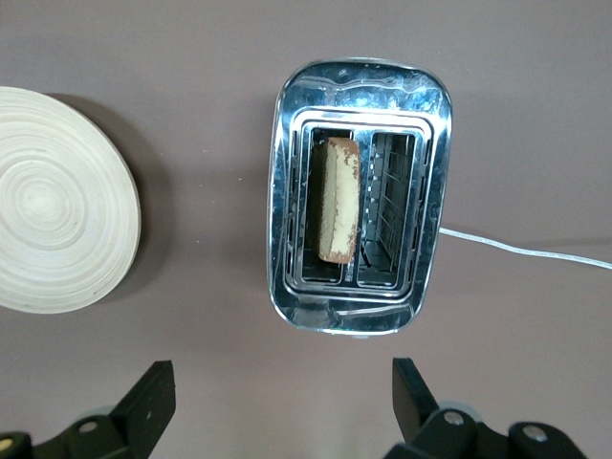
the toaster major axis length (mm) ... 249
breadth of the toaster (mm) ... 155
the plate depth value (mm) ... 518
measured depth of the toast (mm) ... 282
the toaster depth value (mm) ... 306
